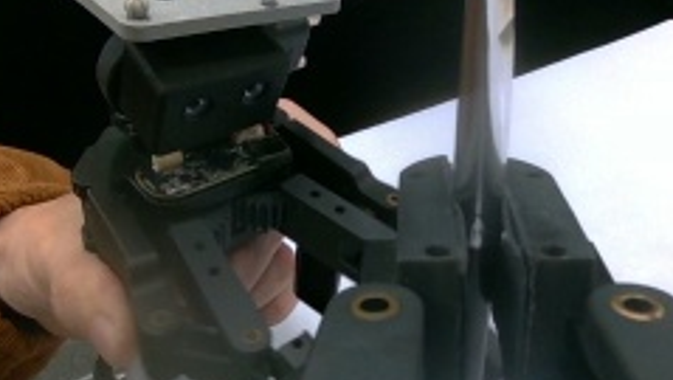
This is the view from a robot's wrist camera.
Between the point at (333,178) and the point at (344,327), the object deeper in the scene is the point at (333,178).
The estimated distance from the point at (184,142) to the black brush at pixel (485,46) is 12.5 cm.
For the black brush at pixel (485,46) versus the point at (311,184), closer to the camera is the black brush at pixel (485,46).
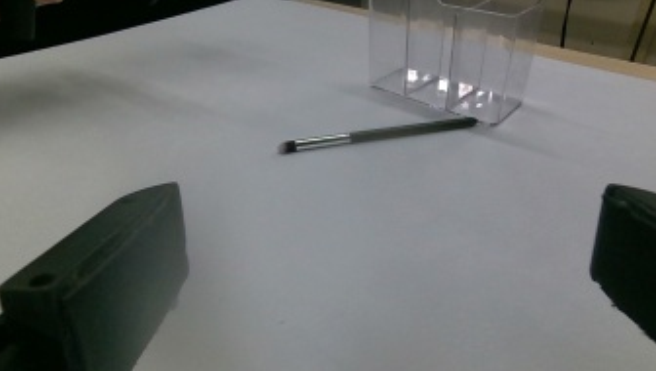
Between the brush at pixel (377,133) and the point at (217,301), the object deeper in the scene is the brush at pixel (377,133).
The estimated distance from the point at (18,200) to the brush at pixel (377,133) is 24.4 cm.
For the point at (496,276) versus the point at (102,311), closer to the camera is the point at (102,311).
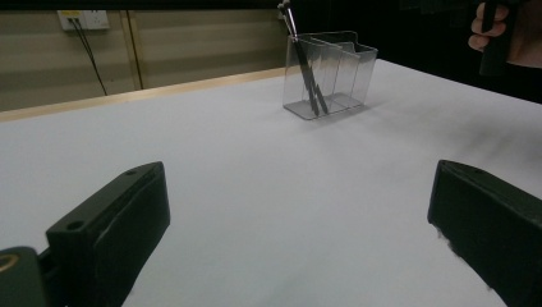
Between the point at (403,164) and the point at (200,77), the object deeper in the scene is the point at (200,77).
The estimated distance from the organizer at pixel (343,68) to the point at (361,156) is 12.7 cm.
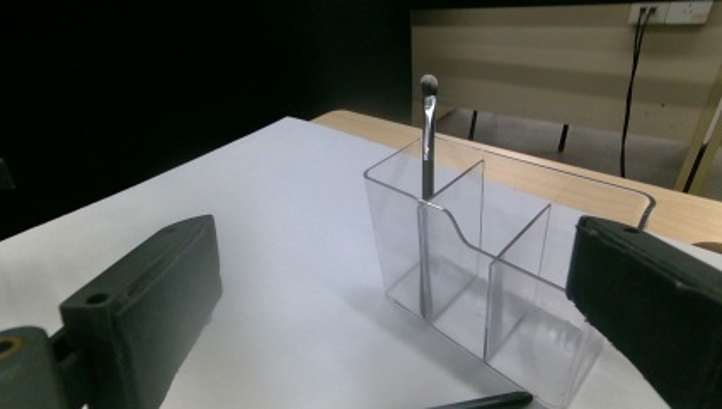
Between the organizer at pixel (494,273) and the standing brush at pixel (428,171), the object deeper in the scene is the standing brush.
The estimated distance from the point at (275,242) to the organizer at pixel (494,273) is 21.8 cm.
